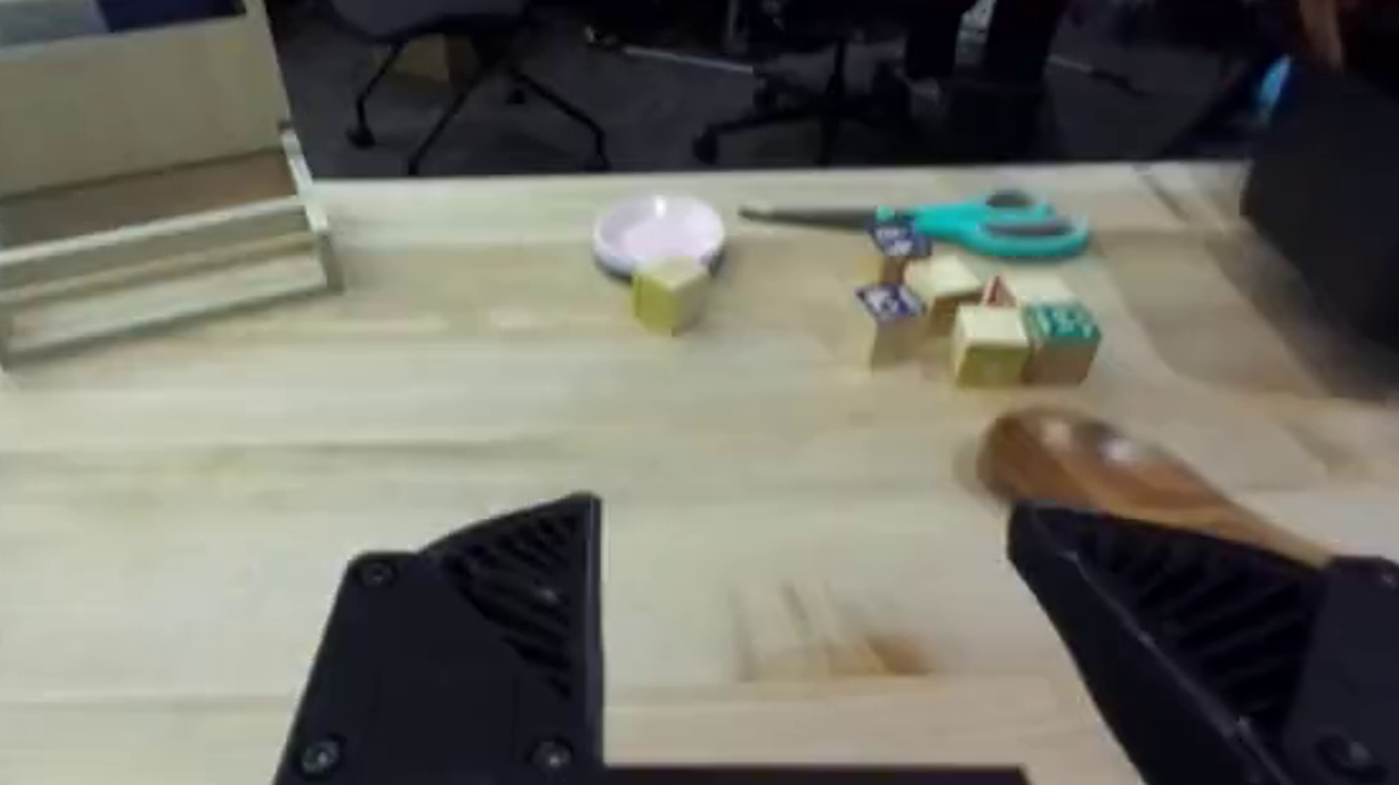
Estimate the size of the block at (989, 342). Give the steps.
True span ≈ 4.0 cm
Opposite edges: (989, 307), (989, 386)
Apparent span = 386 - 307 = 79 px
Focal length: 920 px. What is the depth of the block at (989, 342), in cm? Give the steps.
Distance = focal length · true span / apparent span = 920 · 4.0 / 79 = 46.6 cm
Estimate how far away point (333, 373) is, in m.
0.493
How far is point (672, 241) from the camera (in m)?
0.573
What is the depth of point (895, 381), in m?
0.478
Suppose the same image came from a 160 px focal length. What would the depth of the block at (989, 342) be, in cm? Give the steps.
Distance = focal length · true span / apparent span = 160 · 4.0 / 79 = 8.1 cm
